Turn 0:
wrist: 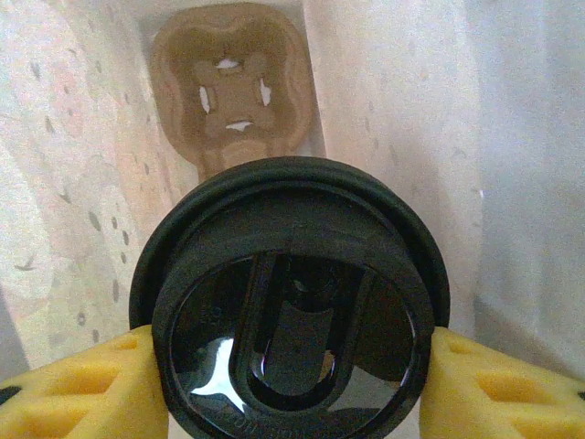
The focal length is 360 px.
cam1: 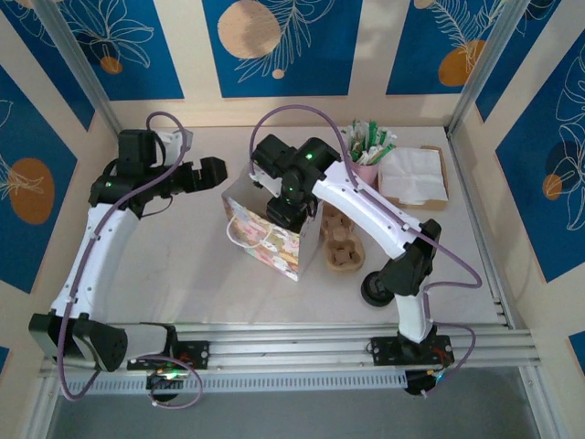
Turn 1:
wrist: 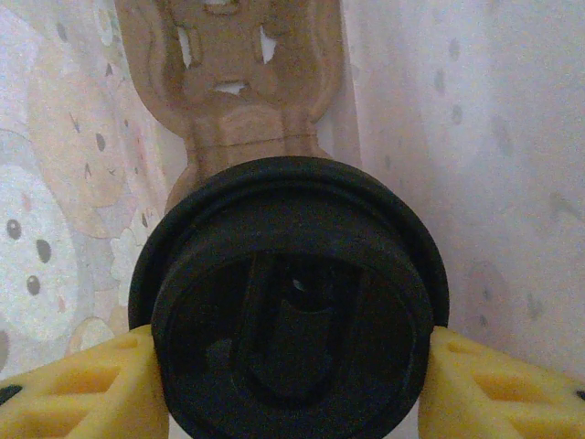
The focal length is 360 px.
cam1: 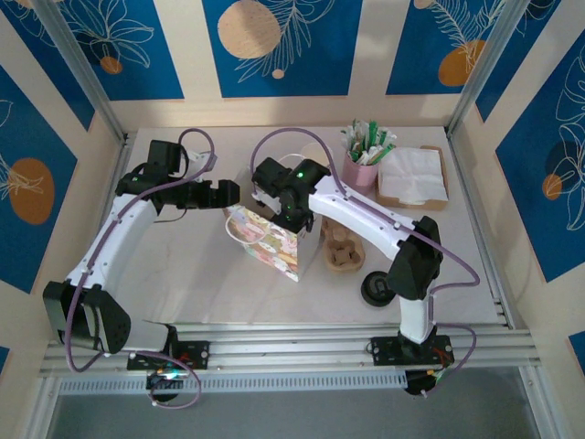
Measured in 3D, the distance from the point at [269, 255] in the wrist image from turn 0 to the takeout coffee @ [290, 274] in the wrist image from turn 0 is 0.6 centimeters.
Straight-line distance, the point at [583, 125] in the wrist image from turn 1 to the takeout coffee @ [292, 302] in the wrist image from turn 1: 6.3 centimeters.
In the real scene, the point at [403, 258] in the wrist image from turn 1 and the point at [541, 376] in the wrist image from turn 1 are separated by 3.3 centimeters, point to point.
